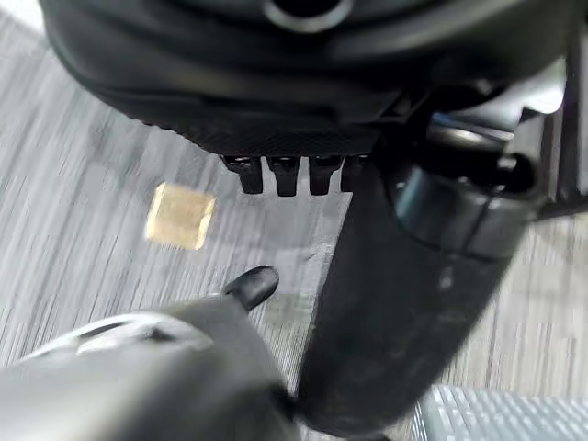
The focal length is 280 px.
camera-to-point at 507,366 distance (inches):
25.4
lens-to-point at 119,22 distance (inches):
1.6
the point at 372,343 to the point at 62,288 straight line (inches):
26.5
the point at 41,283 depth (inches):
20.6
